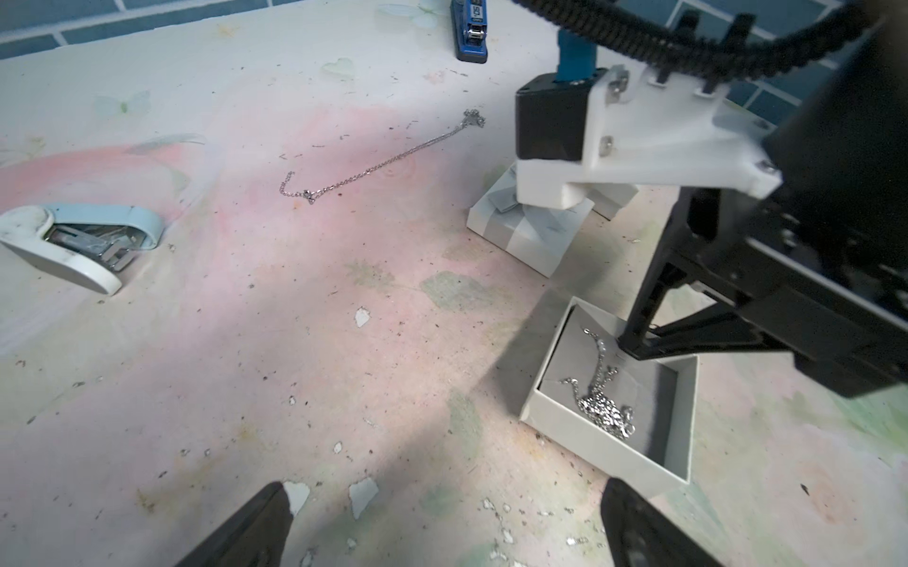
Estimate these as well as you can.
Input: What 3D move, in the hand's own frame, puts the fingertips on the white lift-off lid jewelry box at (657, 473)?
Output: Right: 102 millimeters; down: 48 millimeters; forward: 39 millimeters.
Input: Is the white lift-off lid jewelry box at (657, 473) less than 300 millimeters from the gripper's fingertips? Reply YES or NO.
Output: YES.
